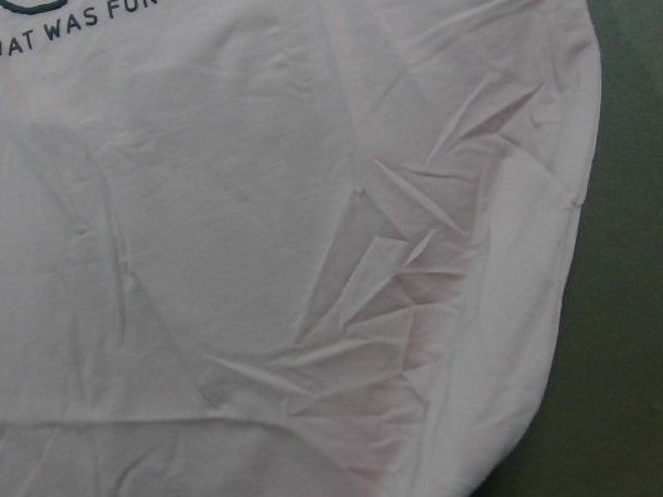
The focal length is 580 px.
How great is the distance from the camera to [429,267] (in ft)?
0.815

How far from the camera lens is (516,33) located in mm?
253

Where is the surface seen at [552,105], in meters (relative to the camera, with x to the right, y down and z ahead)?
(0.095, -0.061, 0.247)

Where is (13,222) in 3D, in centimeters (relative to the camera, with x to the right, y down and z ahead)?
(-15.8, -1.3, 29.1)

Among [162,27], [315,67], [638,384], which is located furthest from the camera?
[162,27]

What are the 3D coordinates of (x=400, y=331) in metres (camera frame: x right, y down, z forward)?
(0.030, 0.036, 0.249)

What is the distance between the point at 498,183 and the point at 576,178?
0.031 meters

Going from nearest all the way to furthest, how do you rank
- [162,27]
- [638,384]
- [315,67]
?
[638,384], [315,67], [162,27]

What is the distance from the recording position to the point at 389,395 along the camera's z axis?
24.8 centimetres

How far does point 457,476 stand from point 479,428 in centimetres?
1.7

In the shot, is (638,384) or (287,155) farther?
(287,155)

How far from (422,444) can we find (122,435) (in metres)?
0.145

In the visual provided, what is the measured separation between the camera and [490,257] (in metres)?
0.237

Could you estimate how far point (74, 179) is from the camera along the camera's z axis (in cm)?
28.7

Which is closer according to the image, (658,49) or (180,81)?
(658,49)

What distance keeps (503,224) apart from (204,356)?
0.144 meters

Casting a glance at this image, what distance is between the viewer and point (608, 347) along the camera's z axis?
0.234 m

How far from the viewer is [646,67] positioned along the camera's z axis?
0.791 ft

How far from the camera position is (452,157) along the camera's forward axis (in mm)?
252

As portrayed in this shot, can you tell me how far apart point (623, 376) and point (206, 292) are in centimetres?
18.1

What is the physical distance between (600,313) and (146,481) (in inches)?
8.30

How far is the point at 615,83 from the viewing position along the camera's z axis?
0.243 meters

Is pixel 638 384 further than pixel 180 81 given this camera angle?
No
